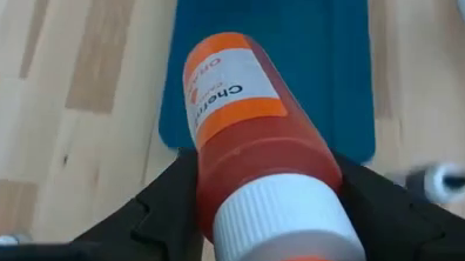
- distance from fingertips to the teal tray at column 277, row 13: 34.8 cm.
